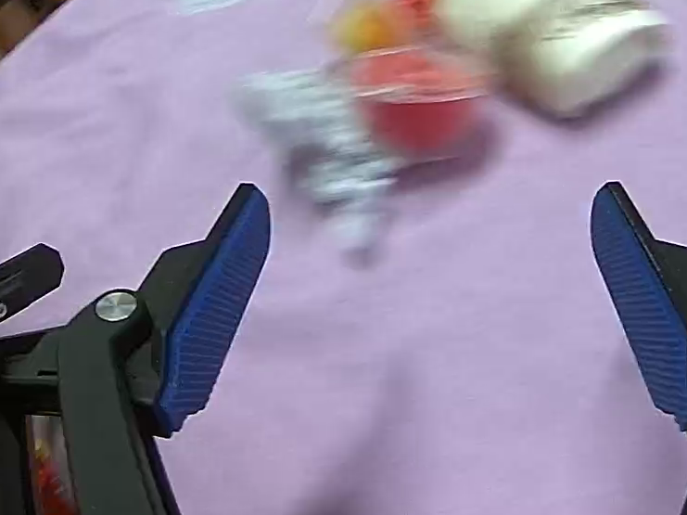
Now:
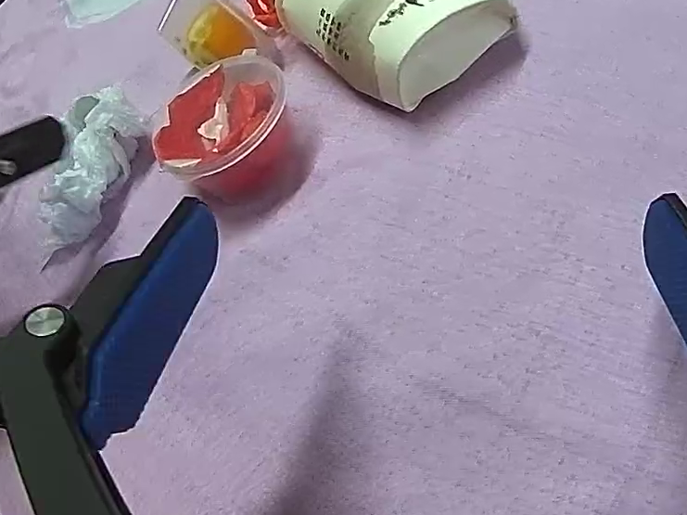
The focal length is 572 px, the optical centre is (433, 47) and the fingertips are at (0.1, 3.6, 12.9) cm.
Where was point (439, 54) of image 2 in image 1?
[594, 69]
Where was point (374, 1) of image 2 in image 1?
[535, 18]
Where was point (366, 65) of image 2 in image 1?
[529, 74]
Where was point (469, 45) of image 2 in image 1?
[615, 63]
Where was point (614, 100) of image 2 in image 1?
out of view
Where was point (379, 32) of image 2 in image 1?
[542, 47]
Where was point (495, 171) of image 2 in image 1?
[639, 174]
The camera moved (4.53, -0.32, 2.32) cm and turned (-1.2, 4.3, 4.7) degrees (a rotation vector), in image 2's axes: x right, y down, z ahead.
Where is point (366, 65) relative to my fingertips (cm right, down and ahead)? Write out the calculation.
In image 1: (529, 74)
Lens distortion: small
Corrected for the turn = (529, 74) rotated by (1.2, -4.3, -4.7) degrees = (487, 56)
Parallax in x = 487 - 366 = 121 px
Pixels from centre = 487 - 433 = 54 px
Depth = (focal length × move right - pixels from centre × move ahead) / parallax = (572 × 4.53 - 54 × 2.32) / 121 = (2591.16 - 125.28) / 121 = 2465.88 / 121 = 20.4 cm
Right of the camera = (x - centre x) × depth / focal length = (366 - 433) × 20.4 / 572 = -2.4 cm
Down from the camera = (y - centre y) × depth / focal length = (65 - 47) × 20.4 / 572 = 0.6 cm
Offset = (right, down, depth) - fingertips = (-2.4, 0.6, 20.4) - (0.1, 3.6, 12.9) = (-2.5, -3.0, 7.5) cm
Is that point where the fingertips would close? no
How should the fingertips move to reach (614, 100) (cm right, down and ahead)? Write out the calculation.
In image 1: out of view, so can't triangulate
Estimated depth ≈ 18.2 cm
Right of the camera ≈ 6.0 cm
Down from the camera ≈ 1.8 cm
Offset = (right, down, depth) - fingertips = (6.0, 1.8, 18.2) - (0.1, 3.6, 12.9) = (5.9, -1.8, 5.3) cm
Is that point where the fingertips would close? no
